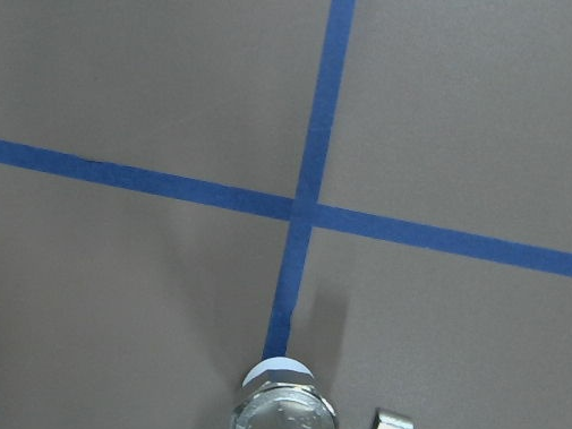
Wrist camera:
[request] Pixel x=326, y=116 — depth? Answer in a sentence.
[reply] Pixel x=326, y=116 has a depth from the camera of 0.225m.
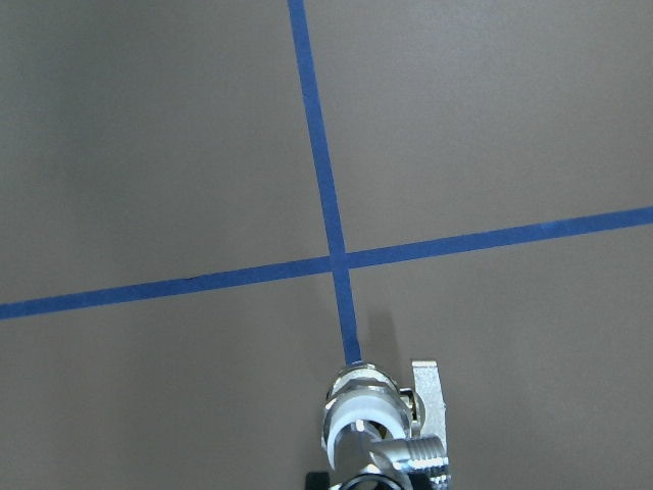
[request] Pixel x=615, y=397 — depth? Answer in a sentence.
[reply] Pixel x=615, y=397 has a depth from the camera of 0.274m.
